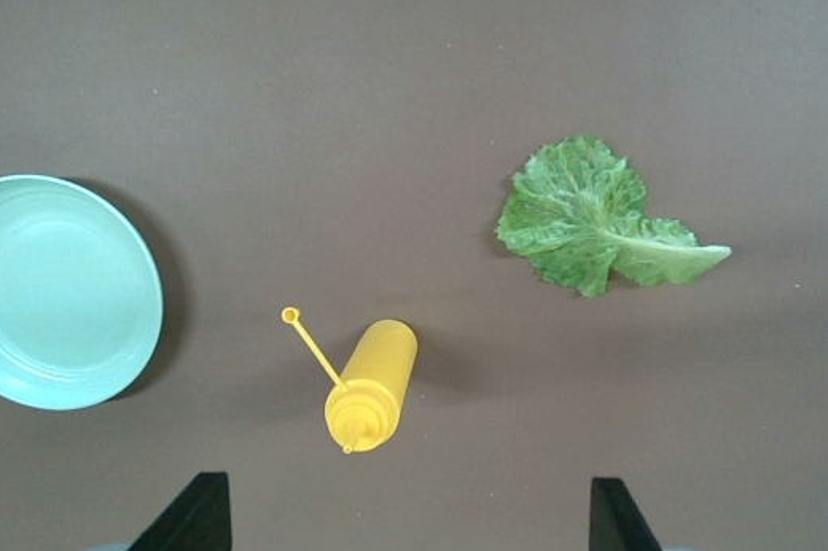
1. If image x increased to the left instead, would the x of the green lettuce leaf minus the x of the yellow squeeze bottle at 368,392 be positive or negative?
negative
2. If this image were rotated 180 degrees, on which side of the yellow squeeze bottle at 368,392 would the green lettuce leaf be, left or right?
left
